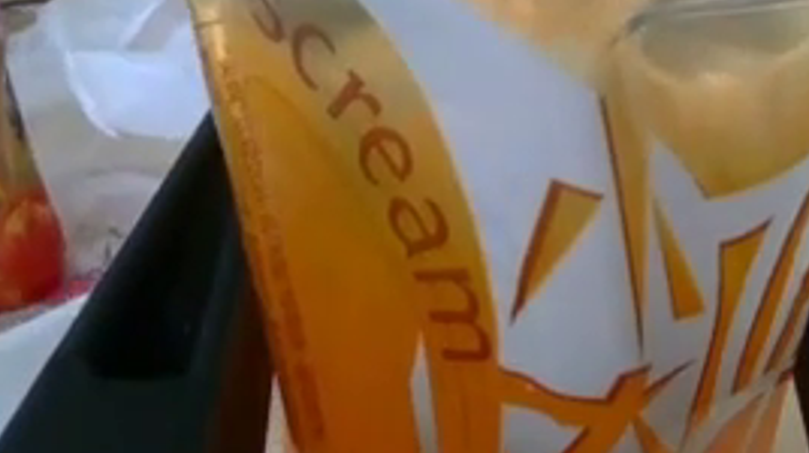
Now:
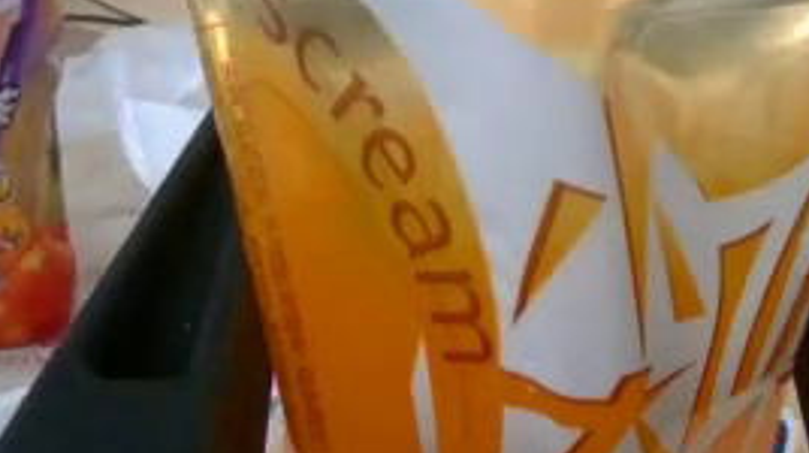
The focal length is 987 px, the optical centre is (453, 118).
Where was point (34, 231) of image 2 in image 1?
[11, 196]
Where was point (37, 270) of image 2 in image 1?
[21, 233]
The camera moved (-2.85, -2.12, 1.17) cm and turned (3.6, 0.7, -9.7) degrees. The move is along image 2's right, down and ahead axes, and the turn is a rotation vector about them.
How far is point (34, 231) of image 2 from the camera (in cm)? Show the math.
Same point in image 1: (11, 196)
Lens distortion: small
Without the rotation = (11, 196) rotated by (-3.6, -0.7, 9.7) degrees = (-18, 181)
Shift in x = -18 − 34 = -52 px
Pixels from centre = -18 − 453 = -471 px
Depth = (focal length × move right − pixels from centre × move ahead) / shift = (987 × (-2.85) − (-471) × 1.17) / (-52) = (-2812.95 − (-551.07)) / (-52) = -2261.88 / (-52) = 43.5 cm
